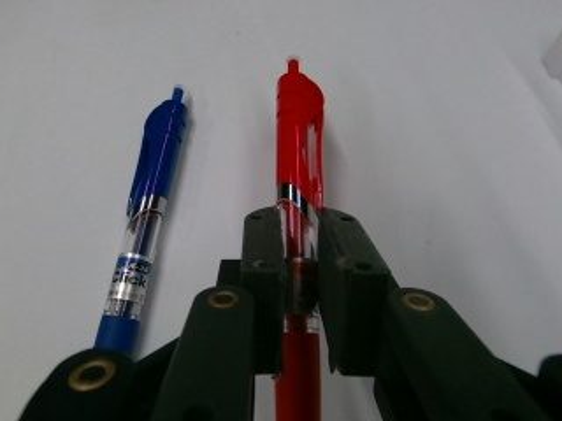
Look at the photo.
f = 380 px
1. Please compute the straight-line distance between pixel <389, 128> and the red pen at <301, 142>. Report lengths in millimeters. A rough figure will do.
Roughly 64 mm
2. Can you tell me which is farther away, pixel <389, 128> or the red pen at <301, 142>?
Pixel <389, 128>
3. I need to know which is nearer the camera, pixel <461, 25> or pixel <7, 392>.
Pixel <7, 392>
